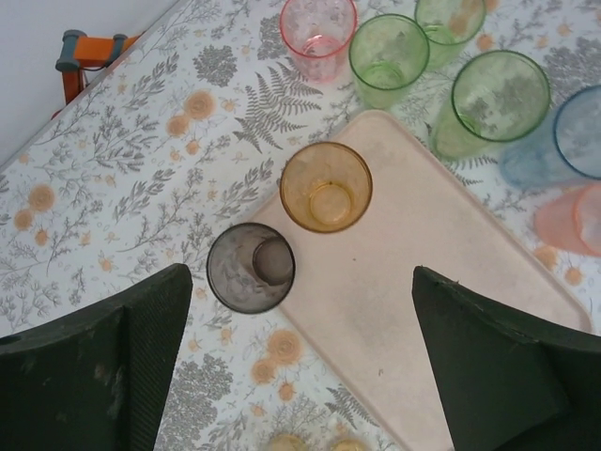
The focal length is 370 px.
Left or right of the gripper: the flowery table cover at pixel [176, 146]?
left
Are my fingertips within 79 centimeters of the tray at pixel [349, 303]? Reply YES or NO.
YES
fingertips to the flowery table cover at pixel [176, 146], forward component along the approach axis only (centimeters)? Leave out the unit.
32.2
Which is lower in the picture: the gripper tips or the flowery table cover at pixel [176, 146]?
the gripper tips
